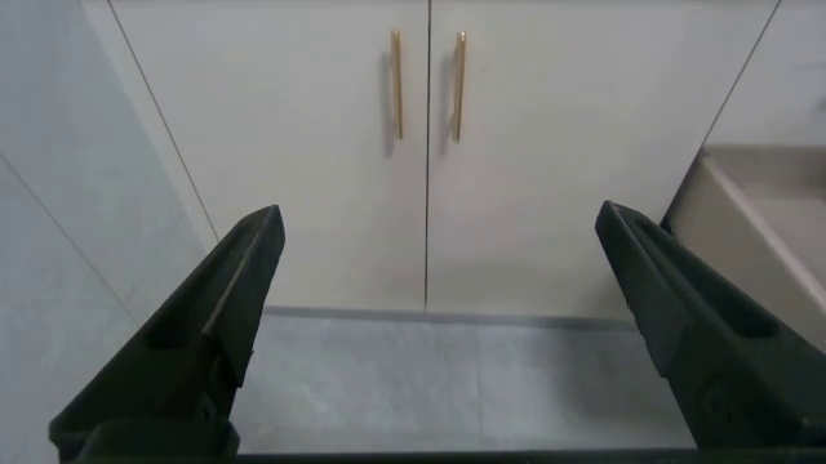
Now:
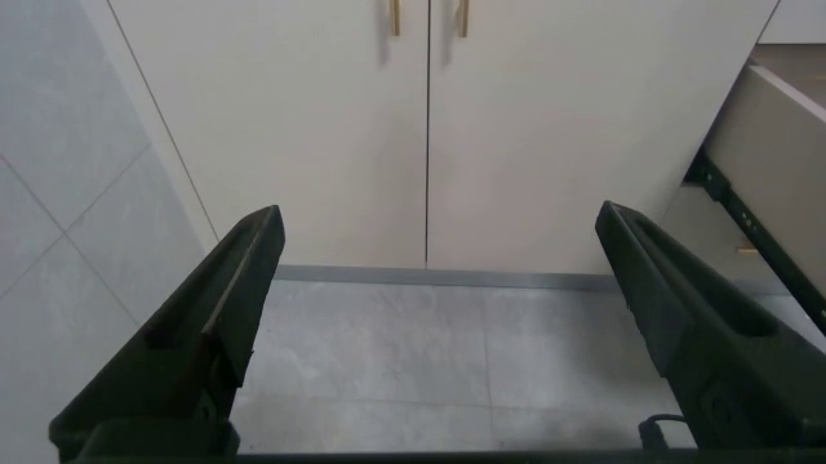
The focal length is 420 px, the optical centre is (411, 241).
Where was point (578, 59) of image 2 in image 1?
[556, 151]
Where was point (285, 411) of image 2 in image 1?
[301, 442]
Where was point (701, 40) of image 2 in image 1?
[660, 138]
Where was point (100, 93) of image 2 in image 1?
[145, 180]
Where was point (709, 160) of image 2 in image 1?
[671, 230]
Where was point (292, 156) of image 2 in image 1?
[308, 223]
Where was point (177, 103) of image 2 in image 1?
[209, 182]
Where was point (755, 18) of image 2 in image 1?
[704, 122]
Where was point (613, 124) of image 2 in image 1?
[588, 199]
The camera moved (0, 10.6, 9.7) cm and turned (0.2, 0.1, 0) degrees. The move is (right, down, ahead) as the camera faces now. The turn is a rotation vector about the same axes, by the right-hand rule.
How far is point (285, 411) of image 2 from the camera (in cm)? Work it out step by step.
Same point in image 1: (301, 442)
Lens distortion: small
With the camera's turn undone = (301, 442) rotated by (-0.2, -0.1, 0) degrees = (300, 444)
Shift in y = 444 − 411 = 33 px
Pixels from centre = 444 − 241 = 203 px
Depth = (focal length × move down − pixels from centre × move ahead) ÷ shift = (420 × 10.6 − 203 × 9.7) ÷ 33 = (4452 − 1969.1) ÷ 33 = 2482.9 ÷ 33 = 75.2 cm
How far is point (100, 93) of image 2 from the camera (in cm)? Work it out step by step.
Same point in image 1: (145, 180)
Lens distortion: too large to triangulate
Depth by eye ≈ 55.2 cm
